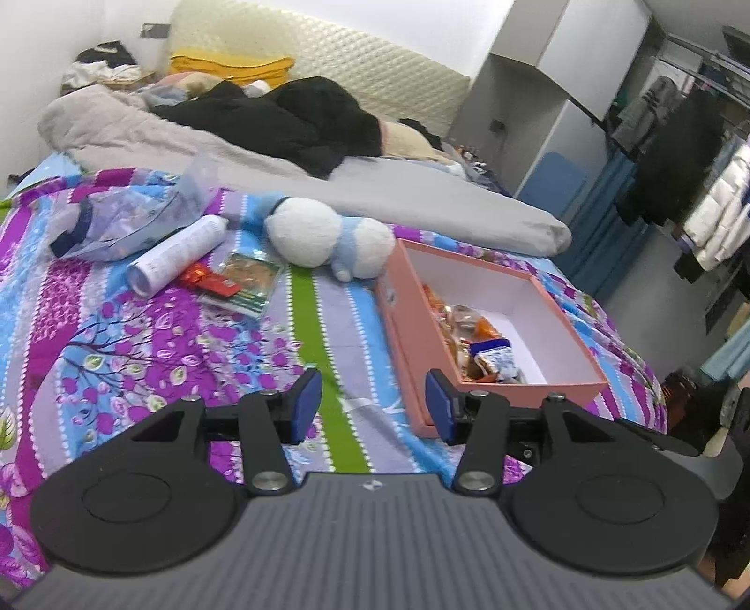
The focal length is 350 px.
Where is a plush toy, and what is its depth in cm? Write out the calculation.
Location: (308, 233)
Opposite edges: (264, 219), (386, 259)
Span in pixels = sqrt((386 - 264)^2 + (259 - 219)^2) = 128 px
Real span: about 23.2 cm
Distance = focal length * real span / span in pixels = 350 * 23.2 / 128 = 63.4 cm
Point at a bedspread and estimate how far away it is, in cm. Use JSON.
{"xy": [92, 356], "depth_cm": 30.6}
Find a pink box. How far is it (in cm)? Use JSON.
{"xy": [553, 359], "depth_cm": 63.0}
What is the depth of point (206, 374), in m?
0.375
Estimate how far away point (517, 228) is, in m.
1.106
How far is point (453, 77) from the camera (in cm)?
188.4
